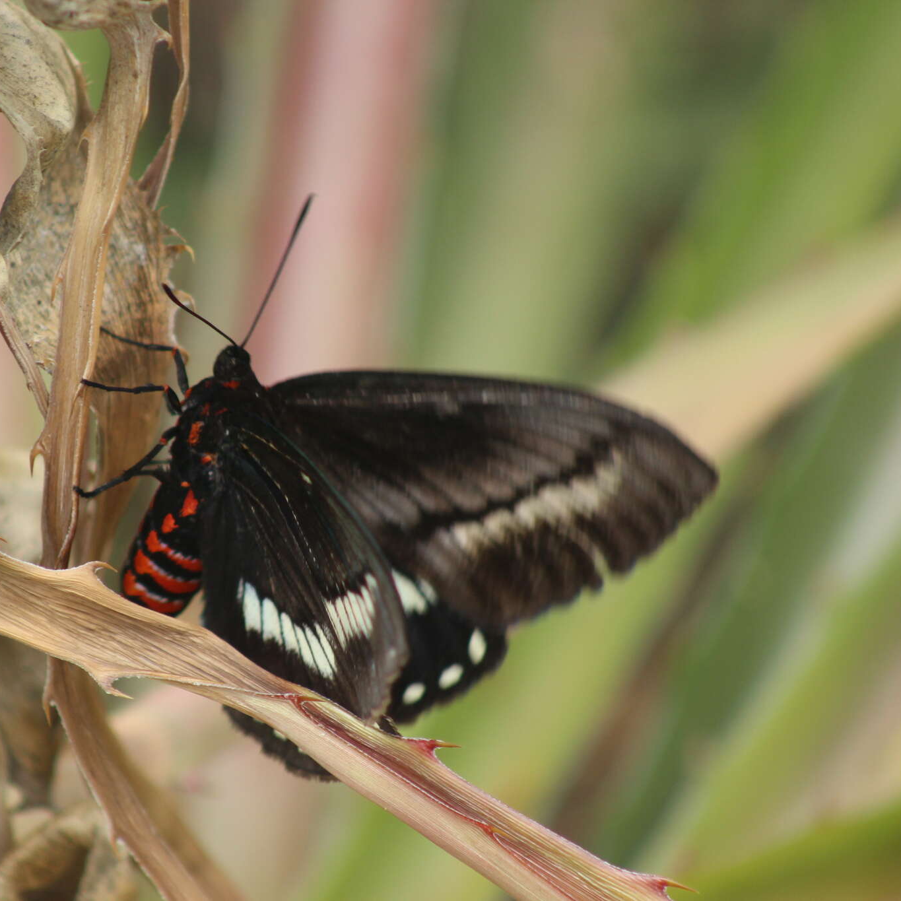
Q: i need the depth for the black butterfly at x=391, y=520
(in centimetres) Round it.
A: approx. 14 centimetres
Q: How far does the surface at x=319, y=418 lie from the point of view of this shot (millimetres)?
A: approx. 143 millimetres
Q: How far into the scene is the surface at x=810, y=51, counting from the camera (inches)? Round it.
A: approx. 6 inches
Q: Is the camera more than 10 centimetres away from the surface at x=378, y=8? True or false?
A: true
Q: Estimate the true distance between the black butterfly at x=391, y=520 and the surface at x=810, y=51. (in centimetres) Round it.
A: approx. 7 centimetres
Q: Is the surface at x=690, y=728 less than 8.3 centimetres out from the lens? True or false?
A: false
